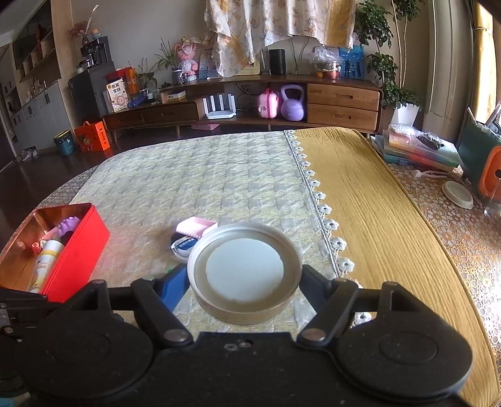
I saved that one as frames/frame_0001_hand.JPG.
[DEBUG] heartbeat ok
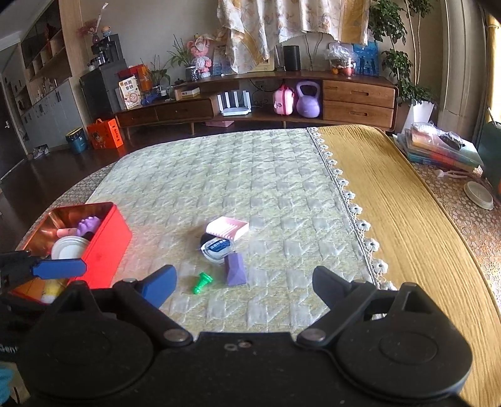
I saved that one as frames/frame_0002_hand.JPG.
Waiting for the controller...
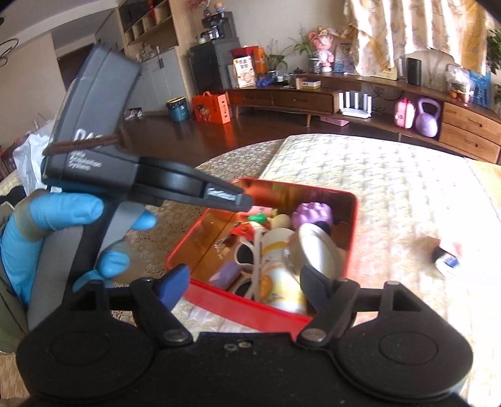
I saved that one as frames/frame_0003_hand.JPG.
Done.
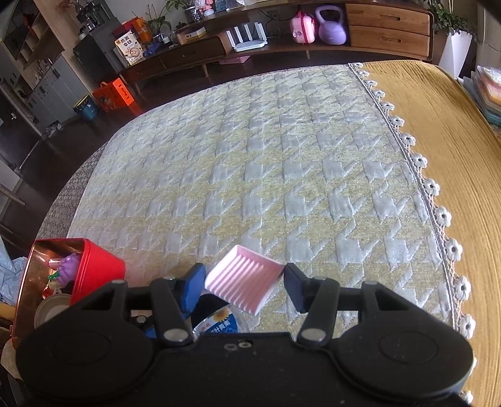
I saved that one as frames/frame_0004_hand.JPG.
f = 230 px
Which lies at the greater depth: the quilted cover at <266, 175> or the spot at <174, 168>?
spot at <174, 168>

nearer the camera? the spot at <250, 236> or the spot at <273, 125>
spot at <250, 236>

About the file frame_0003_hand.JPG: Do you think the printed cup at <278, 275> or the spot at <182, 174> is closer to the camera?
spot at <182, 174>

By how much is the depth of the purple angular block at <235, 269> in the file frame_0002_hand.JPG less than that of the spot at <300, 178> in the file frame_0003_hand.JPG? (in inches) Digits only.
7

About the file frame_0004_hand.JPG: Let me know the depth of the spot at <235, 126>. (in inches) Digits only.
12

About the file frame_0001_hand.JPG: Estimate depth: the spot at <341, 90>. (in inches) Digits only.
51

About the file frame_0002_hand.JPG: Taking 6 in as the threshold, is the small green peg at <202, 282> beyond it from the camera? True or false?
True.

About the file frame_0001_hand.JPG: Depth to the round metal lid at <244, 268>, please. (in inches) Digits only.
5

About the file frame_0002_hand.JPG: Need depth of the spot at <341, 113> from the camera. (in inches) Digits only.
55

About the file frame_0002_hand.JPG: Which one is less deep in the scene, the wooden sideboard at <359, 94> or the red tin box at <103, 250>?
red tin box

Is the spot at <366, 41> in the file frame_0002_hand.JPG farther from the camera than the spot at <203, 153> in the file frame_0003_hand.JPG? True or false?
False.

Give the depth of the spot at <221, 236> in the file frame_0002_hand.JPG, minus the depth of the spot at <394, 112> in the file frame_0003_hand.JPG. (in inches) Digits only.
-47

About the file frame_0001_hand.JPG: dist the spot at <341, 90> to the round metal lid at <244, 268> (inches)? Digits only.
62

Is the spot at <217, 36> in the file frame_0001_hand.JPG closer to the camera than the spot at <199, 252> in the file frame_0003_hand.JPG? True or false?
False.

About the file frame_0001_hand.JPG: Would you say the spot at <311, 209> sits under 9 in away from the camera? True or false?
False.

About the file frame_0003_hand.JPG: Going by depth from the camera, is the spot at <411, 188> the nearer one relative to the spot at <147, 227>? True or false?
False.

